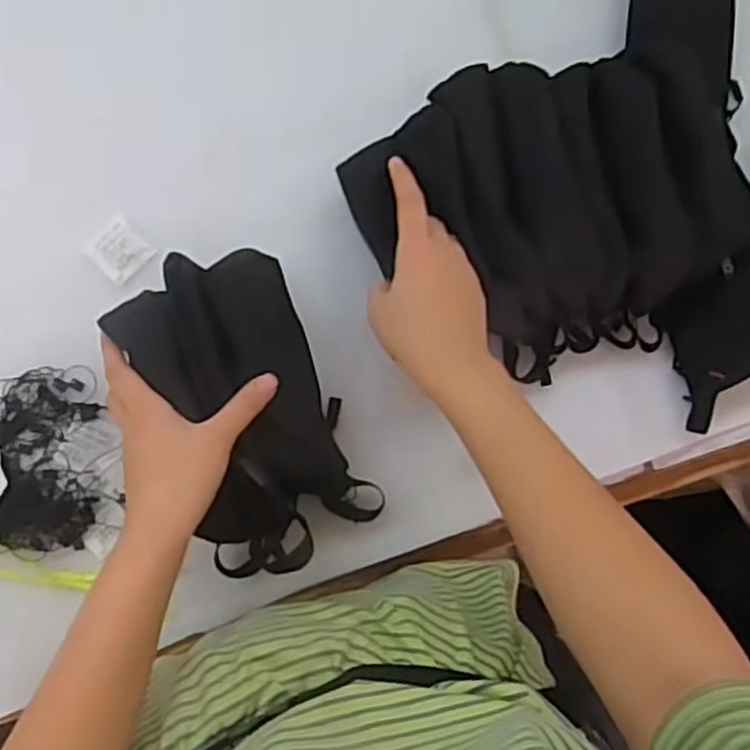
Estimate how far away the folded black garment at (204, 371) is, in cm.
52.7
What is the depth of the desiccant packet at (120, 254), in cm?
59.7
